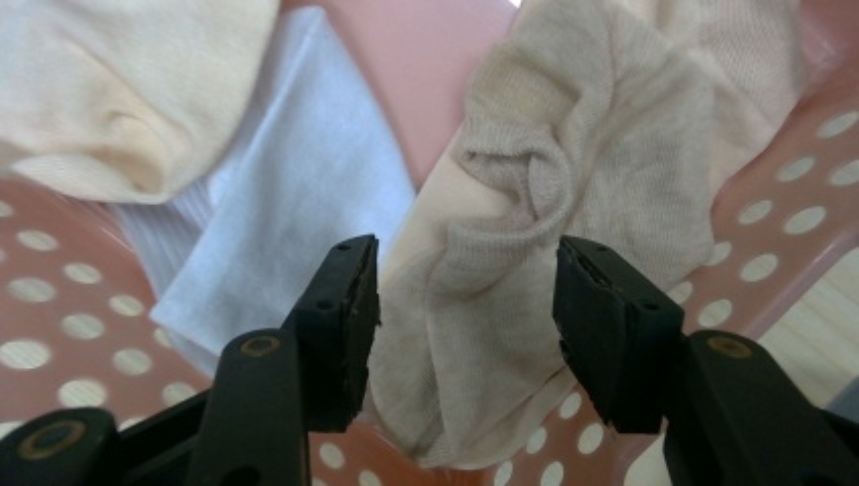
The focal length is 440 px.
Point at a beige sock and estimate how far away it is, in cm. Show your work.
Position in the image: (606, 102)
Edge pixels: (451, 145), (680, 275)
Size in pixels = √((680 - 451)² + (275 - 145)²) = 263 px
Real size ≈ 7.5 cm
Distance = focal length × real size / size in pixels = 440 × 7.5 / 263 = 12.5 cm
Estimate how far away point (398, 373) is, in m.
0.132
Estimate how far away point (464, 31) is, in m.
0.132
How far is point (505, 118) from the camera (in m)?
0.125
